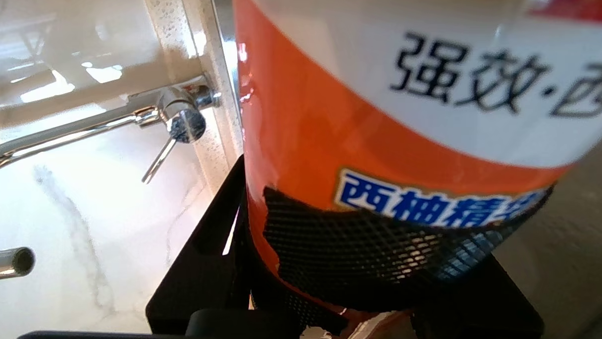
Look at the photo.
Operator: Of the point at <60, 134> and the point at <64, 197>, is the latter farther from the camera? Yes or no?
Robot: Yes.
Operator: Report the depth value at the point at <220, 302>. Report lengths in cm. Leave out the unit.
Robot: 7.3
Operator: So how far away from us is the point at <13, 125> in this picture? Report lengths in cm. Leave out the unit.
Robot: 37.3
